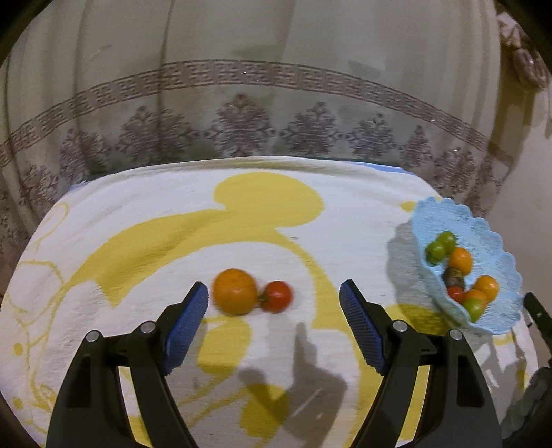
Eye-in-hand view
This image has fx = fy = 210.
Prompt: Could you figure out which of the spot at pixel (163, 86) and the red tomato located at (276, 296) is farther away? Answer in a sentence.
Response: That's the spot at pixel (163, 86).

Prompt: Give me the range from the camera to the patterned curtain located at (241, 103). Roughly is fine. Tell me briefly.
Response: Looks like 35 centimetres.

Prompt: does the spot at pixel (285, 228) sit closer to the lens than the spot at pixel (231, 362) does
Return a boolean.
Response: False

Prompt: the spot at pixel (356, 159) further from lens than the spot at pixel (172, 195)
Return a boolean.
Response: True

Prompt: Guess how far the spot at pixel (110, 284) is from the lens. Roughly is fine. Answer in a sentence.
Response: I'd estimate 16 centimetres.

